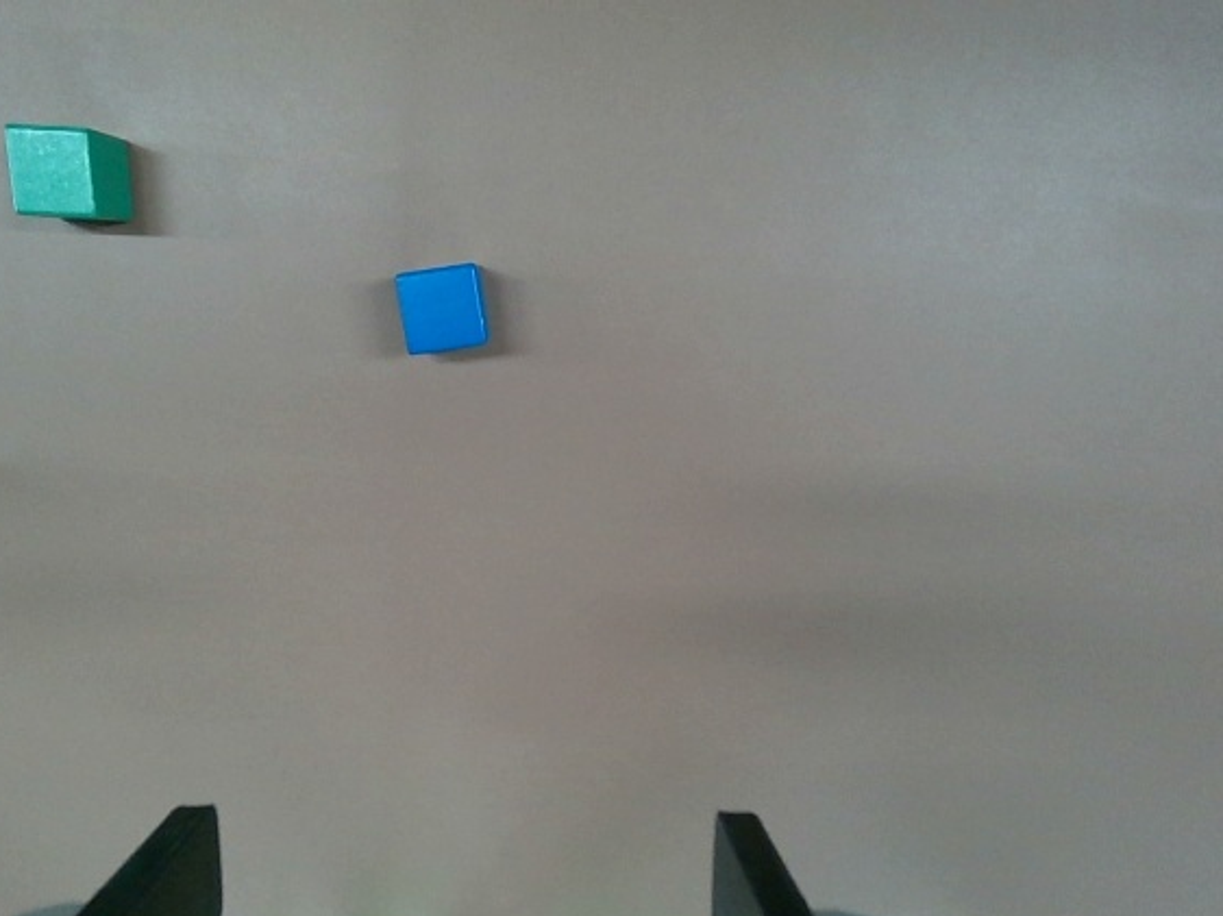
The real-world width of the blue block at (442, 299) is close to 2.1 inches.
